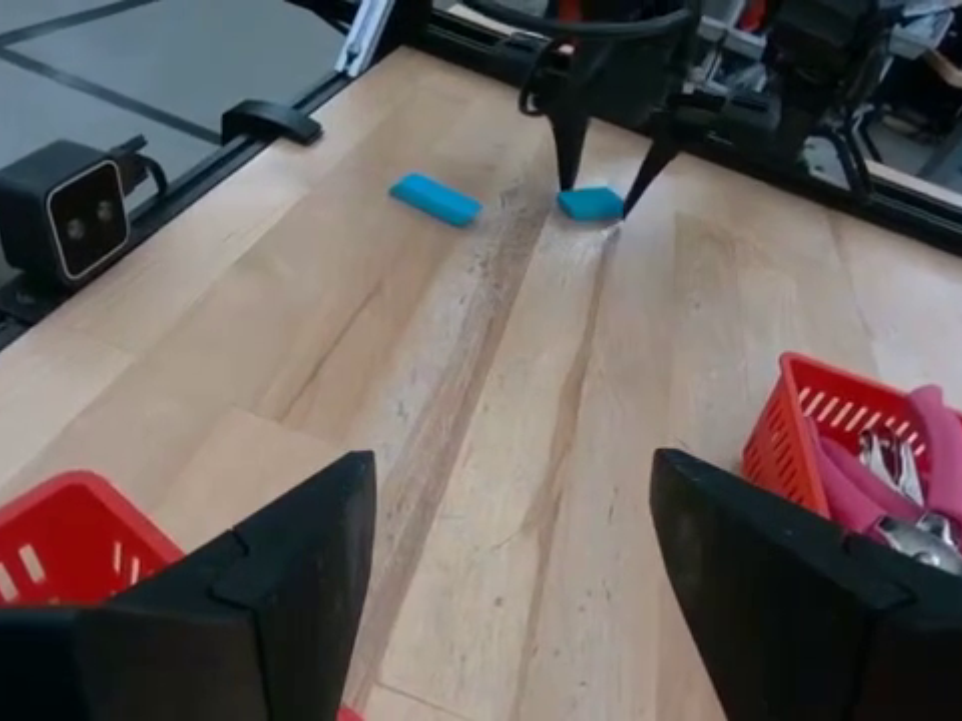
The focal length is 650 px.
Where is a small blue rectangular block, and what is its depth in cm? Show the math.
Position in the image: (417, 189)
Edge pixels: (399, 182), (473, 217)
Size in the image = sqrt((473 - 399)^2 + (217 - 182)^2) = 82 px
Physical size ≈ 5.2 cm
Distance from the camera = focal length * physical size / size in the image = 650 * 5.2 / 82 = 41.2 cm
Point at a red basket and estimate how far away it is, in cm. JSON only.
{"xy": [822, 393], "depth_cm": 29.5}
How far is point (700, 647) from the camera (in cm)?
9.0
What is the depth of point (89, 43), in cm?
211.1
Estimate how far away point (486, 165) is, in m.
0.473
